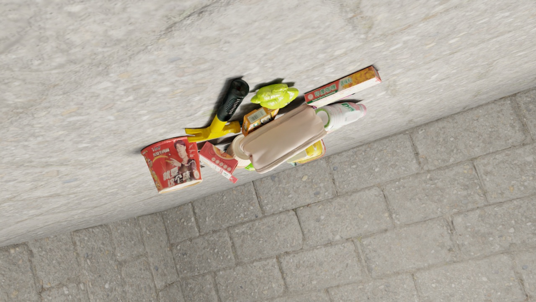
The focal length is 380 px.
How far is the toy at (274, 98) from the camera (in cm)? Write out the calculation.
Edge pixels: (250, 100), (298, 94)
Real span ~ 9.1 cm
Span in pixels = sqrt((298 - 250)**2 + (100 - 94)**2) = 48 px
Distance = focal length * real span / span in pixels = 380 * 9.1 / 48 = 72.0 cm
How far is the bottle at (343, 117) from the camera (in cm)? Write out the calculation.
Edge pixels: (322, 122), (365, 105)
Real span ~ 12.7 cm
Span in pixels = sqrt((365 - 322)**2 + (122 - 105)**2) = 46 px
Distance = focal length * real span / span in pixels = 380 * 12.7 / 46 = 104.9 cm
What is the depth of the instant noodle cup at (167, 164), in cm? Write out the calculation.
Edge pixels: (149, 171), (199, 156)
Real span ~ 12.4 cm
Span in pixels = sqrt((199 - 149)**2 + (171 - 156)**2) = 52 px
Distance = focal length * real span / span in pixels = 380 * 12.4 / 52 = 90.6 cm
